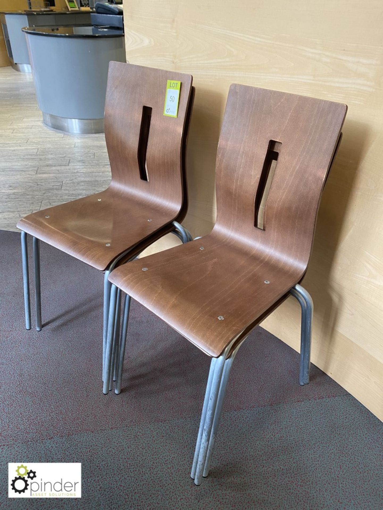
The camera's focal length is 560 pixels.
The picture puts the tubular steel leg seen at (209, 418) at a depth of 155 cm.
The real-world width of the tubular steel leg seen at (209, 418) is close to 2 cm.
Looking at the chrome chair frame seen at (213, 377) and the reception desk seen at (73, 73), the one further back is the reception desk.
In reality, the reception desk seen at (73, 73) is 87 cm wide.
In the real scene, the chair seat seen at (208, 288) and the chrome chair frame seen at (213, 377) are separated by 26 cm, point to point.
